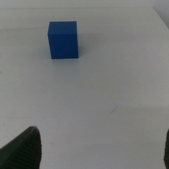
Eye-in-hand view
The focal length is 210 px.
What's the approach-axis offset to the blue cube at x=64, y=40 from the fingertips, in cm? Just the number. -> 27.5
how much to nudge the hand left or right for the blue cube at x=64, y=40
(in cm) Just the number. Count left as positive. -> 5.7
